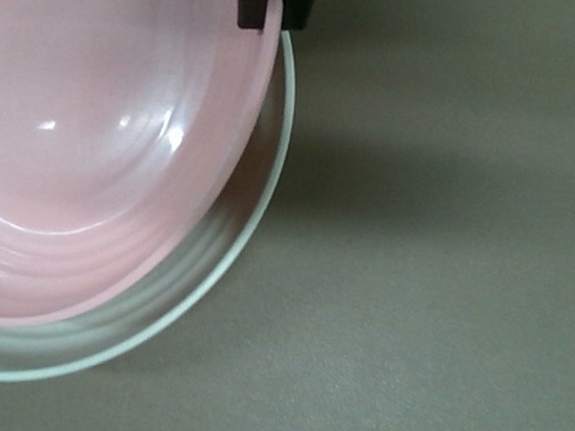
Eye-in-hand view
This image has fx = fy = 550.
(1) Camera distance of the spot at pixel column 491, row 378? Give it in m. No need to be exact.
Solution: About 0.20 m.
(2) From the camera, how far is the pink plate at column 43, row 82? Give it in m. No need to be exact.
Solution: 0.18 m or so.
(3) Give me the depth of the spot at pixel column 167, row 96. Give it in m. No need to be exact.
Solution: It's roughly 0.17 m from the lens.
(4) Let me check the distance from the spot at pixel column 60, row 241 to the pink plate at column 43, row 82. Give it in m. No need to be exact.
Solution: Looks like 0.05 m.
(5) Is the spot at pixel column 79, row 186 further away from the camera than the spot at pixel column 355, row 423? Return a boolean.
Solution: false
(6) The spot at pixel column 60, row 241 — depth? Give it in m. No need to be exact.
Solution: I'd say 0.17 m.
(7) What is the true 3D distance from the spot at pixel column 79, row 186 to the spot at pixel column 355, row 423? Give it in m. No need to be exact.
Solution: Straight line: 0.13 m.
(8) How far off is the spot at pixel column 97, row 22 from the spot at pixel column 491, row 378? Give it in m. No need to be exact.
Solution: ~0.18 m
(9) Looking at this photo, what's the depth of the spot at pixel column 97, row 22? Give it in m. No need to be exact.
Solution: Somewhere near 0.17 m.
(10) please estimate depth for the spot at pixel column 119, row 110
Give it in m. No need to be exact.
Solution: 0.17 m.
